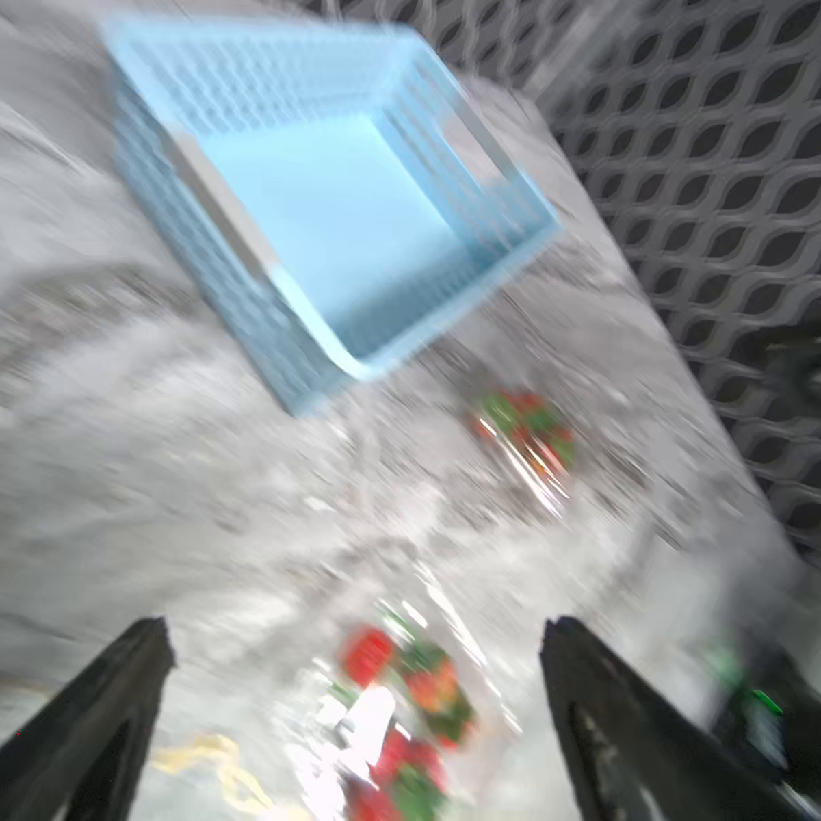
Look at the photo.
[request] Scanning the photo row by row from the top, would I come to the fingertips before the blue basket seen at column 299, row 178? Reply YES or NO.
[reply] NO
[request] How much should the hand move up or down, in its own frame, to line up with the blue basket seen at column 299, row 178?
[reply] up by 6.3 cm
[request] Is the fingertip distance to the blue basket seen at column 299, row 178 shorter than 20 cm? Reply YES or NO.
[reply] NO
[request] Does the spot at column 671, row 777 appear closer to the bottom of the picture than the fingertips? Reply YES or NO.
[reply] YES
